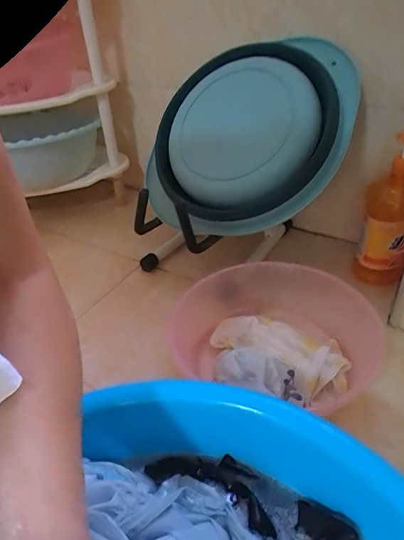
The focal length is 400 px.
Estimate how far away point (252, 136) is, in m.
0.689
